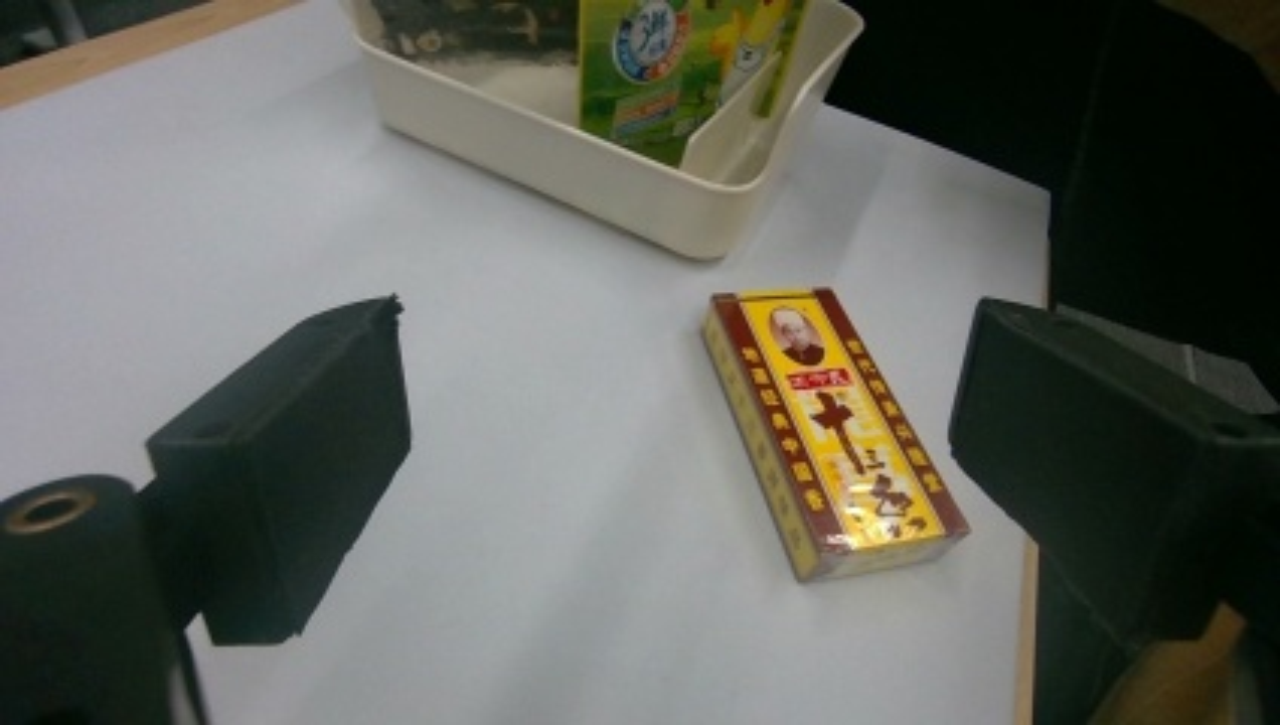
the box at (867, 518) span across (m):
0.062
max dimension of the box at (867, 518) (m):
0.120
